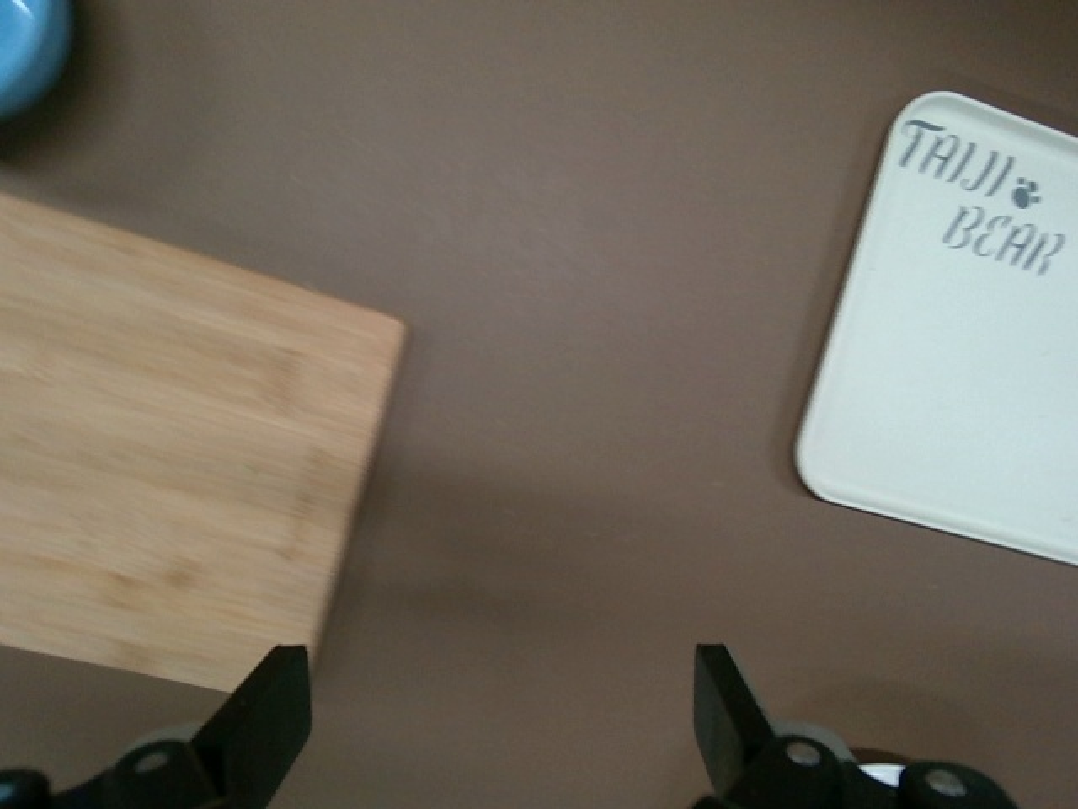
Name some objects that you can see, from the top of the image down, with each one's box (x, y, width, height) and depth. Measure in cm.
- white rectangular tray: [797, 93, 281, 470]; 43.2 cm
- wooden cutting board: [0, 196, 404, 493]; 36.2 cm

